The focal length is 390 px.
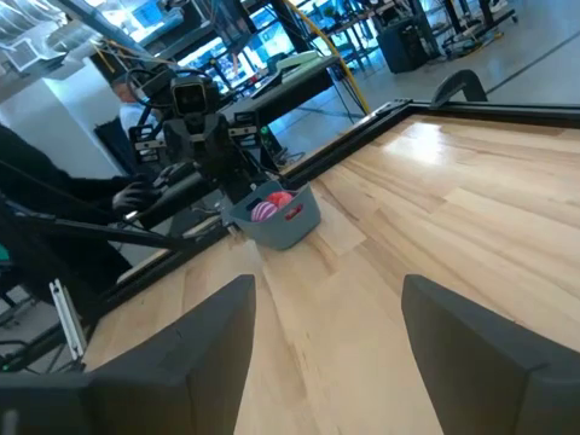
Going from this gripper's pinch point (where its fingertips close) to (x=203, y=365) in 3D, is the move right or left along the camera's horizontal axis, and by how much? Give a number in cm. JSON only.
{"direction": "left", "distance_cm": 2.7}

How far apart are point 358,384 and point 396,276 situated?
0.400 feet

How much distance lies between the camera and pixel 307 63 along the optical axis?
1070mm

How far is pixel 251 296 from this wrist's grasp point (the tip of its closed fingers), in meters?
0.025

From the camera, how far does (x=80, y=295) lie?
2.405 ft

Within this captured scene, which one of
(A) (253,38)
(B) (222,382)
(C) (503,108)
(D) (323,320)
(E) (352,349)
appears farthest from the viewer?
(A) (253,38)

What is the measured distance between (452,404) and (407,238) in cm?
35.9

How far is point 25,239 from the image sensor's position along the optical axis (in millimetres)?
685

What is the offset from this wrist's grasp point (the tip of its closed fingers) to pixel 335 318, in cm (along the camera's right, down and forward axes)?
(3.1, 7.9, 26.8)

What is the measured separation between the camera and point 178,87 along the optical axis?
0.560 m

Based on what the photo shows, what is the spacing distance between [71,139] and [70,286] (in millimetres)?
5152

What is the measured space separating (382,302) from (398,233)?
0.107 meters

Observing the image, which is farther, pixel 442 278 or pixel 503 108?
pixel 503 108

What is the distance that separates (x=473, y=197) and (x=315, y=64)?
73.9cm

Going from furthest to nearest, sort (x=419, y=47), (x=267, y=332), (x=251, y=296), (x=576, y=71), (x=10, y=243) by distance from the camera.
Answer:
1. (x=419, y=47)
2. (x=576, y=71)
3. (x=10, y=243)
4. (x=267, y=332)
5. (x=251, y=296)

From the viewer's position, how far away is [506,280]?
0.305 meters

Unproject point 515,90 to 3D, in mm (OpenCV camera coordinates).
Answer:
(1720, -972, 2923)

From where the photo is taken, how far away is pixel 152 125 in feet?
1.830

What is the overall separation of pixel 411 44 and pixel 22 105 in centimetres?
478.3

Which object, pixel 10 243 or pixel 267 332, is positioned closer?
pixel 267 332

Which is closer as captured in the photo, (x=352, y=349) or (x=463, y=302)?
(x=463, y=302)

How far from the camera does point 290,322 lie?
413 mm

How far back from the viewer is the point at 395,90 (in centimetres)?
428.0

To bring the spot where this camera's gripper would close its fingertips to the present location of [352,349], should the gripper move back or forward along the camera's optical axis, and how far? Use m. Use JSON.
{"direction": "forward", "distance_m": 0.222}

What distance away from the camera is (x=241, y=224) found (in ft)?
2.030

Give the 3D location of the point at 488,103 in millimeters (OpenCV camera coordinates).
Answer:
(298, -171, 575)

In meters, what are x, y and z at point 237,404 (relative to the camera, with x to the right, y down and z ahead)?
(-0.012, 0.041, 0.086)
